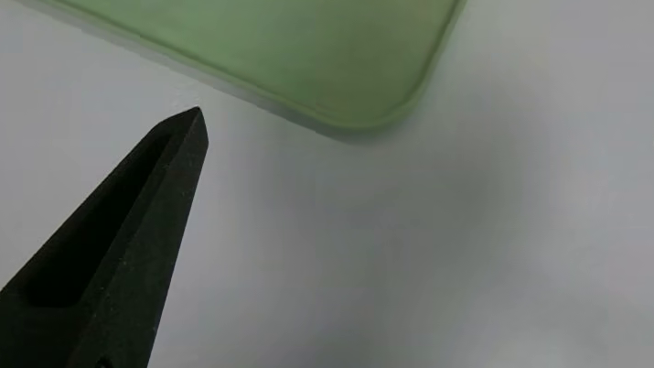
Prompt: How do pixel x=134, y=223 and pixel x=229, y=27 compare, which is closer to the camera?
Response: pixel x=134, y=223

Prompt: I'd like to know the distance between pixel x=229, y=27 and pixel x=616, y=35. (in mm) Roughly is fine. Just the number.
Response: 184

Prompt: If you measured from the camera, how much farther would pixel x=616, y=35 be than pixel x=72, y=330, in mm? Roughly is fine. Just the number.
Response: 188

Prompt: Q: distance between pixel x=72, y=330 and pixel x=233, y=39, in mm? Roughly is fine. Just the number.
Response: 235

Prompt: Is pixel x=508, y=149 nearer to the camera than pixel x=2, y=5, or the other way round?
Response: pixel x=508, y=149

